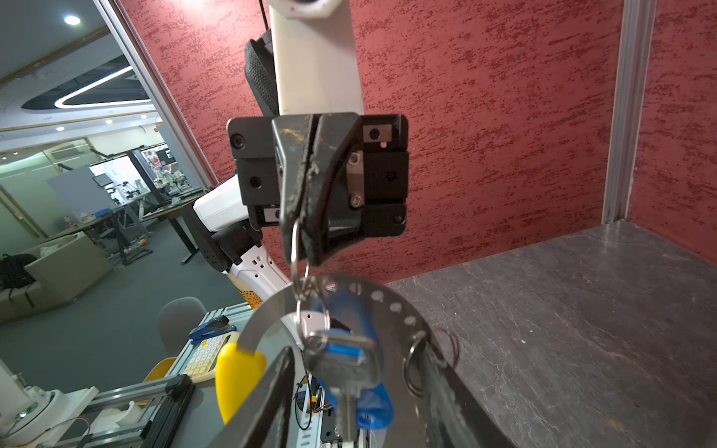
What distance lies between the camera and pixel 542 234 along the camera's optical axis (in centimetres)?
73.4

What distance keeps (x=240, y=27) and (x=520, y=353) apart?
836mm

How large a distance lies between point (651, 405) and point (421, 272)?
49.4 centimetres

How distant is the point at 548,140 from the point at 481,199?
20.1 centimetres

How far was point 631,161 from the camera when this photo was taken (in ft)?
2.02

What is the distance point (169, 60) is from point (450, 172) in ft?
2.33

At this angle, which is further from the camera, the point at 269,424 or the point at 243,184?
the point at 243,184

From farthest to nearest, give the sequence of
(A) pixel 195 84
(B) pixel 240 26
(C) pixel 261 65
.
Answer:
(A) pixel 195 84 → (B) pixel 240 26 → (C) pixel 261 65

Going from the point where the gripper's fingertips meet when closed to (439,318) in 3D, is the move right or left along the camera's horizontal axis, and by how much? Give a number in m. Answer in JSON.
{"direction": "right", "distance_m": 0.200}

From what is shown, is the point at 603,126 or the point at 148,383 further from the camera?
the point at 148,383

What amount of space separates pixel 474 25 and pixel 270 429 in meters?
0.69

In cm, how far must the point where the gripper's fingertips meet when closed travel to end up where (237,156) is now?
11.2

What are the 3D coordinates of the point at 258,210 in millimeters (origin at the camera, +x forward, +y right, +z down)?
(164, -62, -5)

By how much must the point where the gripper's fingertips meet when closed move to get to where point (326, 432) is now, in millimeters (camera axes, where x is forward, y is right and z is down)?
(359, -48, 312)

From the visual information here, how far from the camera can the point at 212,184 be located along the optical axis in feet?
2.21

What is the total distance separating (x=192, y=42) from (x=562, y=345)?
94.1cm

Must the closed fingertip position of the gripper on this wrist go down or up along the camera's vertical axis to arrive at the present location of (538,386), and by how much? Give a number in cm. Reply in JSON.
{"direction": "down", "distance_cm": 21.3}

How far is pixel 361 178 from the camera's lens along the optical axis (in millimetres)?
138

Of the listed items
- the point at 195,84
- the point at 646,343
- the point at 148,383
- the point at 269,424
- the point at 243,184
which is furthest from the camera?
the point at 148,383

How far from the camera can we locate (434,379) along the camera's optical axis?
0.07 meters

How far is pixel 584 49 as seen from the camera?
54.8cm

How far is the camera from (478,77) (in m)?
0.57

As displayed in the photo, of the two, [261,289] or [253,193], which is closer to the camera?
[253,193]

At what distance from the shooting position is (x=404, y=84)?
0.58 m

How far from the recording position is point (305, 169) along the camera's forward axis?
90mm

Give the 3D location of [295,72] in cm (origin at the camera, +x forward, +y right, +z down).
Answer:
(13.4, -3.1, -7.2)

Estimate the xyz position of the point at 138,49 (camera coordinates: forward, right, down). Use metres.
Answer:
(0.549, -0.471, -0.343)
